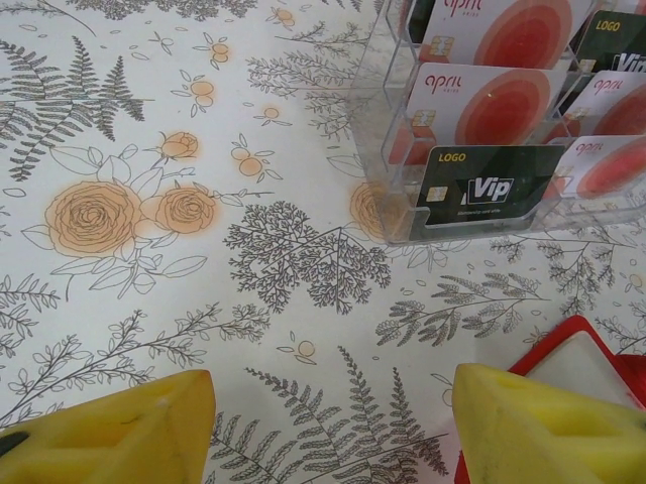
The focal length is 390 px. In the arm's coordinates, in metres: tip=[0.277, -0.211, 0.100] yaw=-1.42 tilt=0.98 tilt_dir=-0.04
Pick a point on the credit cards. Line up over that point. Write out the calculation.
Credit cards: pixel (485, 101)
Going straight down, the gripper lands at: (280, 417)
Offset right in the image ~ 0.086 m
Offset up in the image ~ 0.141 m
Image right, in the arm's axes = (cos(yaw), sin(yaw)) = (cos(-1.42), sin(-1.42)) = (0.150, -0.989)
Image up, in the arm's axes = (-sin(yaw), cos(yaw)) = (0.989, 0.150)
Move = offset right * image right + offset up * image up = 0.086 * (0.150, -0.989) + 0.141 * (0.989, 0.150) = (0.152, -0.064) m
Goal = tip + move = (0.277, -0.211) + (0.152, -0.064) = (0.429, -0.275) m
Distance to move = sqrt(0.152**2 + (-0.064)**2) = 0.165 m
Already lined up (within 0.02 m)? 0.165 >= 0.02, so no
